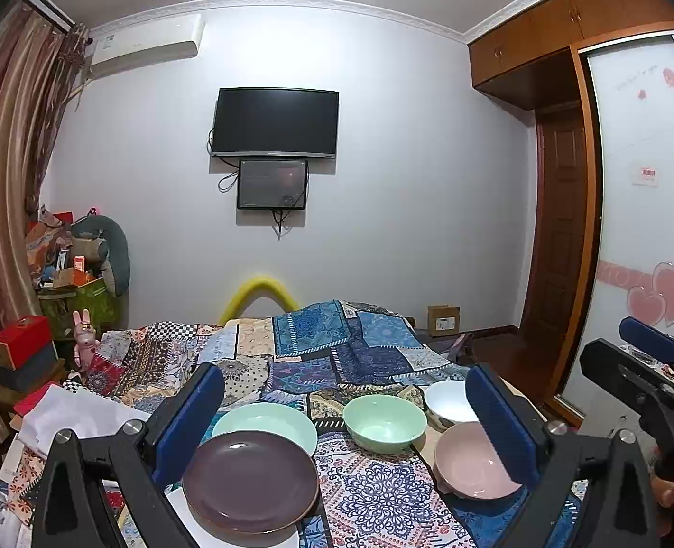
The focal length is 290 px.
### please estimate depth for point column 525, row 265
In m, please. Return JSON.
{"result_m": 2.13}

### How much distance separates the camera from point column 257, row 232? In m, please. Return JSON.
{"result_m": 1.66}

### Compared with point column 298, row 325, is point column 438, row 406 farther from the camera? Return JSON.
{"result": false}

### Depth of point column 285, row 203 from the viewer? In m, please. Return JSON.
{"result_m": 1.59}

